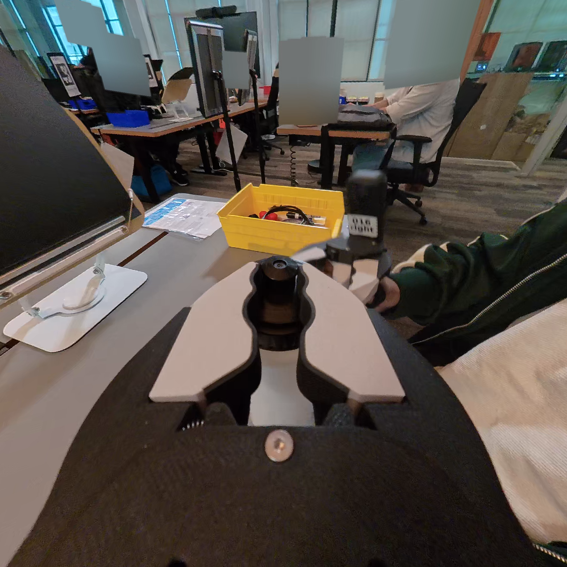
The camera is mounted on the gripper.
Question: The black cap at (x=277, y=268) is how far from the spot at pixel (x=112, y=357)?
[A] 81 centimetres
[B] 42 centimetres
Answer: [B]

Question: How far from the camera would you say the spot at pixel (x=222, y=453) is? No need to be exact.
Answer: 5 centimetres.

Question: How far does the black cap at (x=277, y=268) lie from the point of view of this shot?
[A] 8 centimetres
[B] 13 centimetres
Answer: [B]

